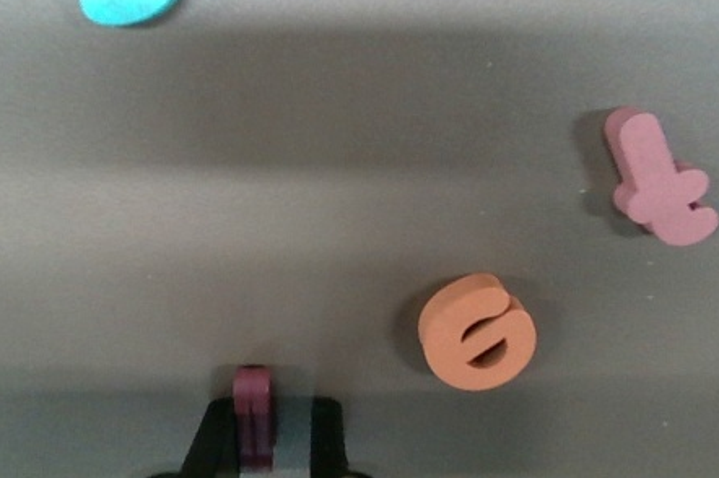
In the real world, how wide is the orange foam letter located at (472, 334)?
25 millimeters.

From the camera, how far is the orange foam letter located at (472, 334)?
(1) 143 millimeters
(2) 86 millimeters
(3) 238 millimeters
1

